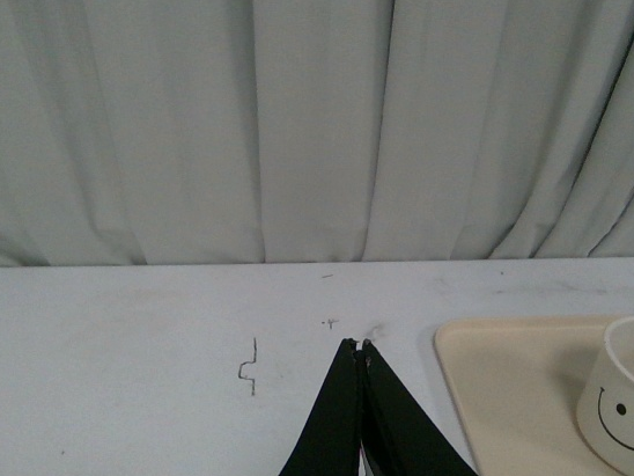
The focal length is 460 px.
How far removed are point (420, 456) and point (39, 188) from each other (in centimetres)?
50.8

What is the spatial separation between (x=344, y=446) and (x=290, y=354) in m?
0.378

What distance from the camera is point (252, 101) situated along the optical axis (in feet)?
1.423

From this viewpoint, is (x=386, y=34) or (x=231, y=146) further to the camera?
(x=231, y=146)

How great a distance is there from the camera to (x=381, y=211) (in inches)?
20.16

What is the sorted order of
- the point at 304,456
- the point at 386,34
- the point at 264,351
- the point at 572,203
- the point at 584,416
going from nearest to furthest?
1. the point at 304,456
2. the point at 584,416
3. the point at 386,34
4. the point at 264,351
5. the point at 572,203

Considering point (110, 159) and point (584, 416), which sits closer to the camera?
point (584, 416)

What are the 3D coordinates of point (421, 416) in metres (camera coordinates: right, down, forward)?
(0.017, 0.029, 0.075)

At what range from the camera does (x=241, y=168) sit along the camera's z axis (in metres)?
0.471

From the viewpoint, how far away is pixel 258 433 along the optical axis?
1.181ft

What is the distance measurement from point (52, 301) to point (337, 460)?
1.732ft

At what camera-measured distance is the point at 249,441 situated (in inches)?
13.92

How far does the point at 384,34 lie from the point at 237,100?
0.144 metres

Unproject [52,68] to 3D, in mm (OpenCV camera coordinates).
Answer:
(-235, -151, 404)

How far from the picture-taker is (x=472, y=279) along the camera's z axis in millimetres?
548

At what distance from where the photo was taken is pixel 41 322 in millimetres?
470

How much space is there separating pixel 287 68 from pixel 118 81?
15.0 cm

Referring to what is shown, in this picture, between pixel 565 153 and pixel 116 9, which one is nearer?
pixel 116 9

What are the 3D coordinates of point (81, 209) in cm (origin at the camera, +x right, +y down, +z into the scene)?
(-25.3, -3.1, 48.8)

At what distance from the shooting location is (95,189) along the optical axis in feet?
1.584

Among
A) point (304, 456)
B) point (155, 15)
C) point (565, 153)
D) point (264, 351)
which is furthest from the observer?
point (565, 153)

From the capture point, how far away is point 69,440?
350 millimetres

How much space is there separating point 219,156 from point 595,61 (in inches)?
14.19
